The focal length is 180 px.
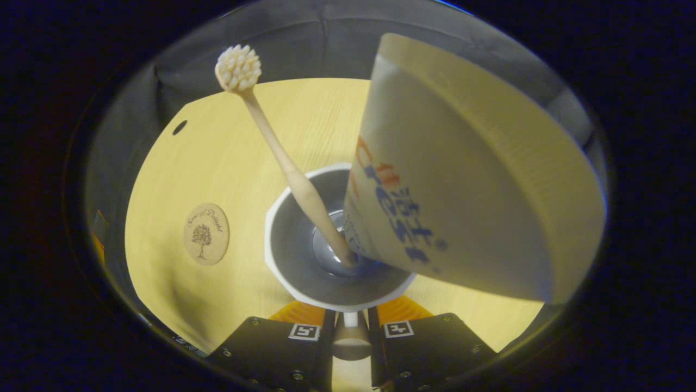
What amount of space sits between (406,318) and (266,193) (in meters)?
0.201

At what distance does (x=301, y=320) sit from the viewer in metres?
0.073

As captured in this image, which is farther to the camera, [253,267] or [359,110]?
[359,110]

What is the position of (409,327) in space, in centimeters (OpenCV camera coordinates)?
(3.1, 7.3, 6.2)

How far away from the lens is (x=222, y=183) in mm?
200

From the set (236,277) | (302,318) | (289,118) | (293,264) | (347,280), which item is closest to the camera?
(302,318)

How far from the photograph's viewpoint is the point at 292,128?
23.7 centimetres

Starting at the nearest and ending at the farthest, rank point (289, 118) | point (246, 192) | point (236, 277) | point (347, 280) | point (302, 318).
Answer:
point (302, 318) → point (347, 280) → point (236, 277) → point (246, 192) → point (289, 118)

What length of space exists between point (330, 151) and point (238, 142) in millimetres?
157

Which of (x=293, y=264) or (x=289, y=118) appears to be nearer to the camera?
(x=293, y=264)

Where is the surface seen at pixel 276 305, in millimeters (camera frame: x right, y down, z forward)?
(-81, 133, 150)

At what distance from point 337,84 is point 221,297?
460mm

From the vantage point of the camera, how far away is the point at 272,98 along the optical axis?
0.269 metres

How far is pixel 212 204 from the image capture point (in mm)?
186

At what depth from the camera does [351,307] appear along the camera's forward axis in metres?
0.074

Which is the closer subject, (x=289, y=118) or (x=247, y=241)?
(x=247, y=241)

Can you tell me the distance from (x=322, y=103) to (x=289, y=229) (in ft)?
0.861

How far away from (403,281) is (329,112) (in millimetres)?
276

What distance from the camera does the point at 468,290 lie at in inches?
6.07

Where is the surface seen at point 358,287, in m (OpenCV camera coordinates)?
(0.006, 0.068, 0.107)

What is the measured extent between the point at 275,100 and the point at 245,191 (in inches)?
8.52

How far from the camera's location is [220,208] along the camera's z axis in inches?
7.39

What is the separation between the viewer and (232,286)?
15.3 centimetres
